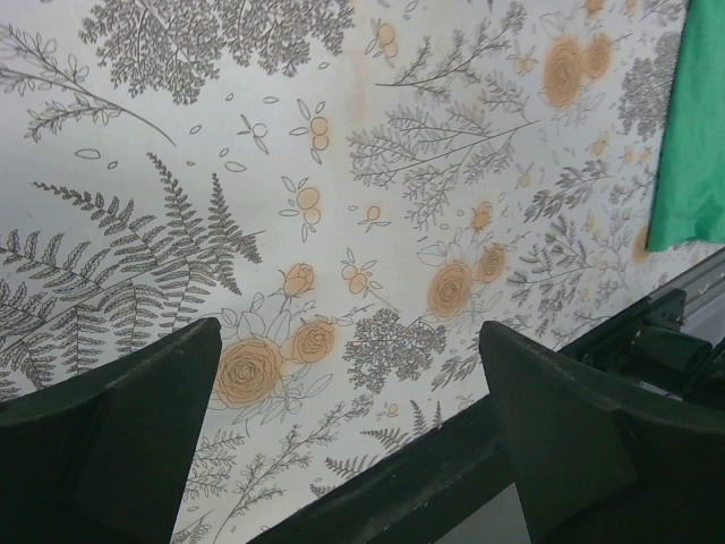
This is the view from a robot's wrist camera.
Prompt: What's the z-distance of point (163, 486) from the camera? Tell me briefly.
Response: About 0.107m.

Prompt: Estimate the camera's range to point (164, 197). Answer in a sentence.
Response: It's 0.195m away.

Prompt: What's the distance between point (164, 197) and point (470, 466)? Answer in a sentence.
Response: The distance is about 0.328m.

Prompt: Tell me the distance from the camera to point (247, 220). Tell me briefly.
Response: 0.217m.

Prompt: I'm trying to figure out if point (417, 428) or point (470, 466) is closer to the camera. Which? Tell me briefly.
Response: Going with point (417, 428).

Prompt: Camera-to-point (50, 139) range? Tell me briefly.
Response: 0.168m from the camera.

